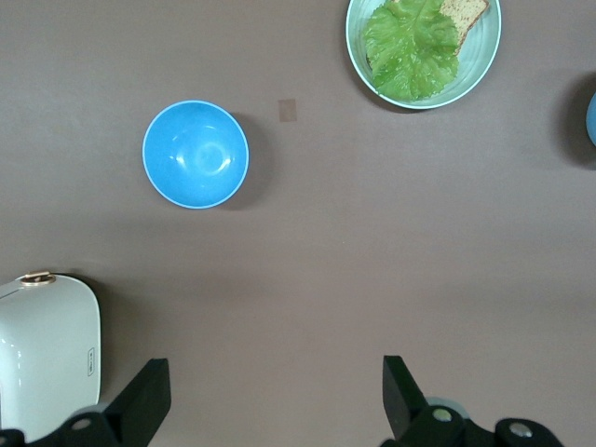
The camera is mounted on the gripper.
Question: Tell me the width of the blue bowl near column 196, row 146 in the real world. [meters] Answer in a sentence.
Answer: Width-wise, the blue bowl near column 196, row 146 comes in at 0.132 meters.

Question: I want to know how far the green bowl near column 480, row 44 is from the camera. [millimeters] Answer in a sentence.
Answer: The camera is separated from the green bowl near column 480, row 44 by 476 millimeters.

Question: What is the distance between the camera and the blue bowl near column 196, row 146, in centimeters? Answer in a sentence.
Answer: Seen from the camera, the blue bowl near column 196, row 146 lies at a depth of 49.8 centimeters.

